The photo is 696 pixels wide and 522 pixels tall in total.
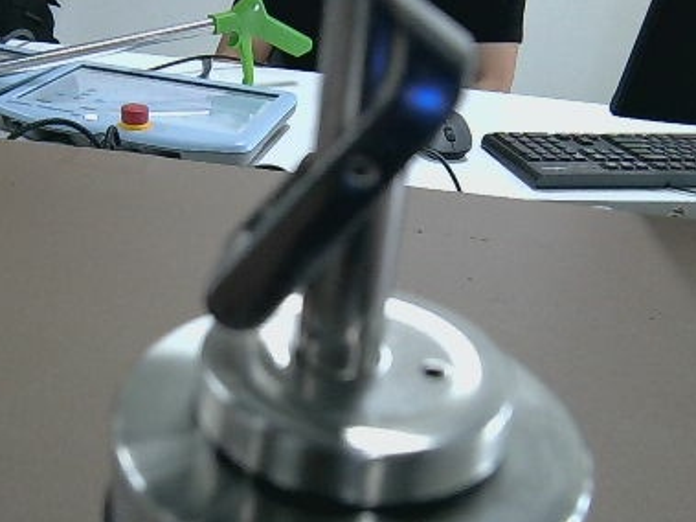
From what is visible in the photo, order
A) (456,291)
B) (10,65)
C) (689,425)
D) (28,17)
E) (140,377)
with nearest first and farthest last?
1. (140,377)
2. (689,425)
3. (456,291)
4. (10,65)
5. (28,17)

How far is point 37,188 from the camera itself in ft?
1.751

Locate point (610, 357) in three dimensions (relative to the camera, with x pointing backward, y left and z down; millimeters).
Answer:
(-443, -132, 49)

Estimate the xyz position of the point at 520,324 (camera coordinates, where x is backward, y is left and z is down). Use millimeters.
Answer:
(-462, -91, 34)

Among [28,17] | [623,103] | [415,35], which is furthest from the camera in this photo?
[28,17]

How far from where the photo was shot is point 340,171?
0.077 meters

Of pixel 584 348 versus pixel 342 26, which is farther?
pixel 584 348

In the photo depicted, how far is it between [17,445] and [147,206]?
0.241 metres

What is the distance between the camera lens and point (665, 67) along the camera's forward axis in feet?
2.261

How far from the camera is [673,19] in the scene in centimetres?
67.0

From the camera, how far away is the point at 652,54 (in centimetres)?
68.2

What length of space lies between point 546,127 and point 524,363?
771 mm

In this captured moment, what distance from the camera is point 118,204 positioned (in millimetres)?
527

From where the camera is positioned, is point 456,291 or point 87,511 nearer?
point 87,511

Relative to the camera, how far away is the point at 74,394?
1.156 ft

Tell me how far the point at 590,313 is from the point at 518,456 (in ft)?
1.348

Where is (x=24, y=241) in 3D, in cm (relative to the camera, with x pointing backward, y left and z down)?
(-46.9, 18.3, -1.1)

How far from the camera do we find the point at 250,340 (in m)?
0.090

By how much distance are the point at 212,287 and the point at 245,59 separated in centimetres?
109.6

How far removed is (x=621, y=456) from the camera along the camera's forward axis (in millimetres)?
369

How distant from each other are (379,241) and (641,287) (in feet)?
1.544

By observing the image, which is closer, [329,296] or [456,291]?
[329,296]

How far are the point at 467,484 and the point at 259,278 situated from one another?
2.8 centimetres
